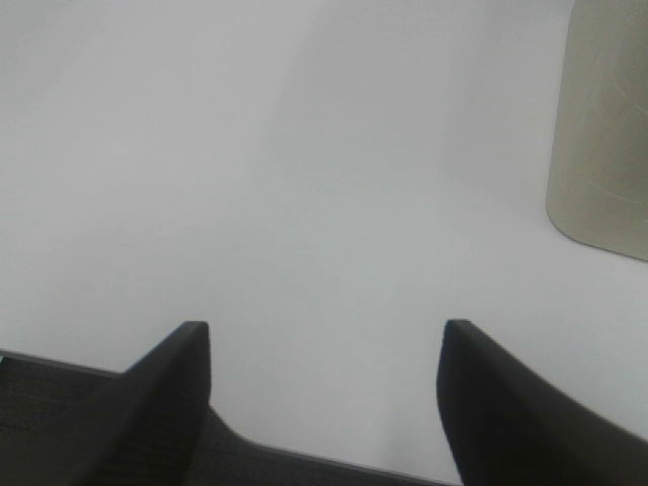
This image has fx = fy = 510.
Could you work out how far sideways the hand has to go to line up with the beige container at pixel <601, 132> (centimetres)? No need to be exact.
right: 18
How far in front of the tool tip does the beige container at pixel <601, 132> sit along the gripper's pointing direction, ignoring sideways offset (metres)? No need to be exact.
0.21
